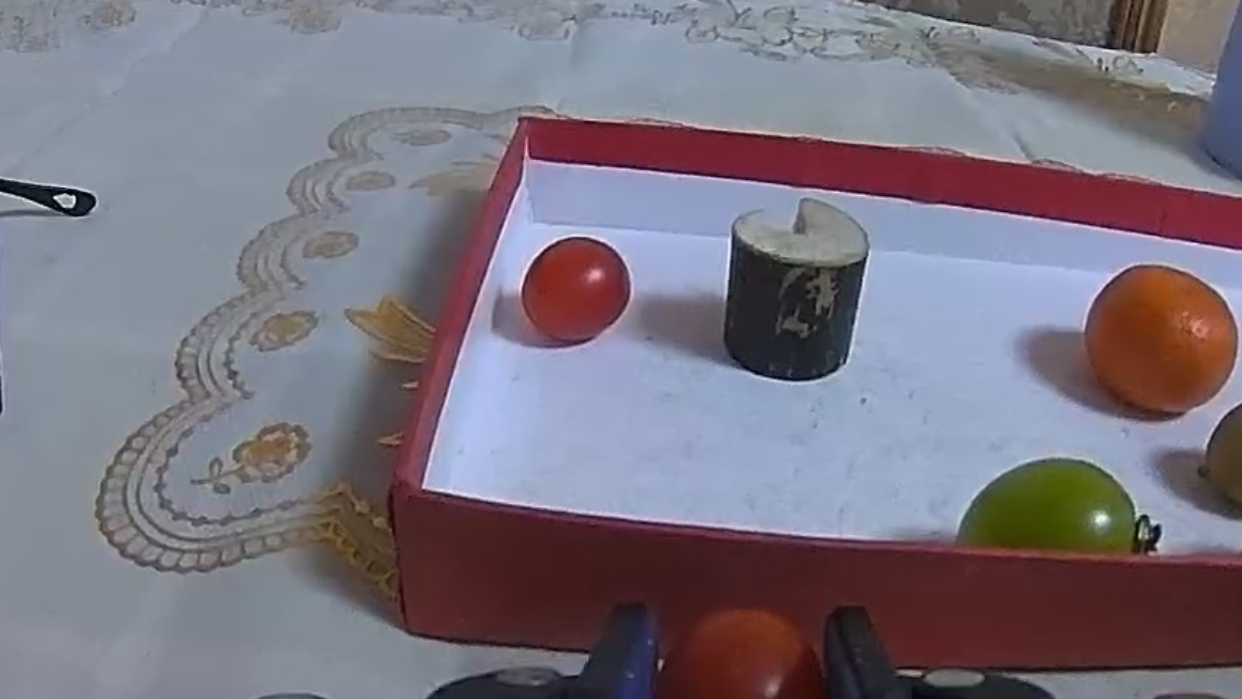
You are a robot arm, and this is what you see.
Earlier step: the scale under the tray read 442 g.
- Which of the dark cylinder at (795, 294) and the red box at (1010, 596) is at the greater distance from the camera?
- the dark cylinder
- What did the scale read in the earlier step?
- 442 g
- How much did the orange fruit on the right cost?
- Can't tell from the photo.
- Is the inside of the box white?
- Yes, it's white.
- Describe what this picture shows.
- A gripper holds a round red item in front of a shallow red box with a white inside, which holds several fruit or vegetable pieces and sits on a patterned tablecloth.
